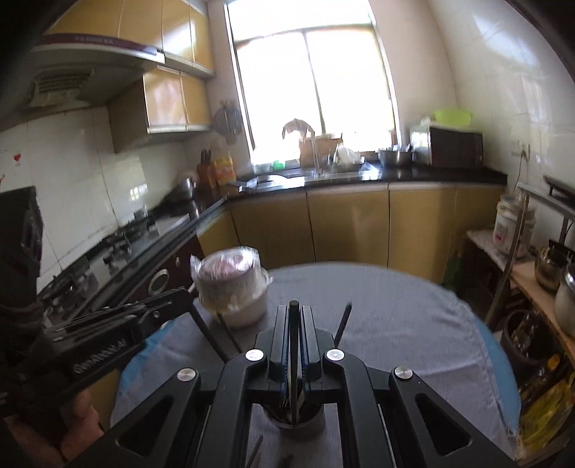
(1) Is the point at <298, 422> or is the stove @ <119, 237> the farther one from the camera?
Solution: the stove @ <119, 237>
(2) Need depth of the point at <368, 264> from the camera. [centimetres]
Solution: 122.3 cm
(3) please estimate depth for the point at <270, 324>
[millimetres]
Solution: 515 mm
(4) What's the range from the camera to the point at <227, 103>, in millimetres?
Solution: 1351 mm
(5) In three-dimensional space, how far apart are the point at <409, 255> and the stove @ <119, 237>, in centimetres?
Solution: 147.4 cm
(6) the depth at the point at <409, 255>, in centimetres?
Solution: 115.8 cm
